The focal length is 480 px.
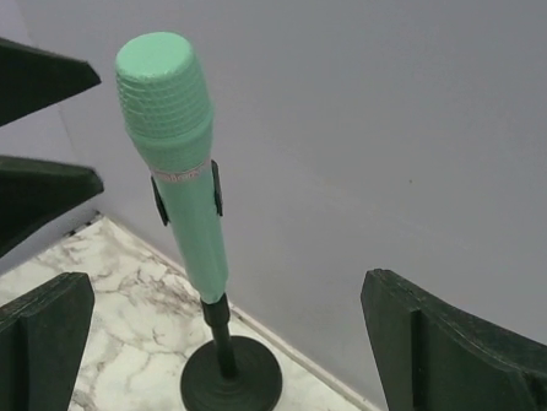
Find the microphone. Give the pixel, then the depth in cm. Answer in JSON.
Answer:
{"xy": [172, 142], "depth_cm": 23.1}

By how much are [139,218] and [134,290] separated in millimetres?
113

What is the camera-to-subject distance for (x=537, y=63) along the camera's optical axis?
0.240m

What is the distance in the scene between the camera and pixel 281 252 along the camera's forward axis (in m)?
0.482

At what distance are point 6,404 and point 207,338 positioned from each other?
49.1 centimetres

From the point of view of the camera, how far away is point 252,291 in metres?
0.562

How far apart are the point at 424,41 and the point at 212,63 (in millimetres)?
195

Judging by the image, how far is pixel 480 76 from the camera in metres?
0.263

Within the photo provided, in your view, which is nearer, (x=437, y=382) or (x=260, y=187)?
(x=437, y=382)

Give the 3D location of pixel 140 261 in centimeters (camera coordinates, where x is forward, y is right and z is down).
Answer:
(68.1, -19.2, 8.1)

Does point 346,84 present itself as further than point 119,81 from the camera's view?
Yes

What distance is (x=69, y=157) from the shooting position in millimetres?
748

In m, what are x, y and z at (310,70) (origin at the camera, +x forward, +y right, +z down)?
(0.341, 0.026, -0.094)

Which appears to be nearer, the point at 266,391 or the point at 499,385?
the point at 499,385

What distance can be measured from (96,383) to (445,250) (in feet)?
1.335

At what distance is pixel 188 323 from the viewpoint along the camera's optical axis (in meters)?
0.587

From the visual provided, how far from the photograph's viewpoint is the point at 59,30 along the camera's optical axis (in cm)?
57.6

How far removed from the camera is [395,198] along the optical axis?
13.56 inches
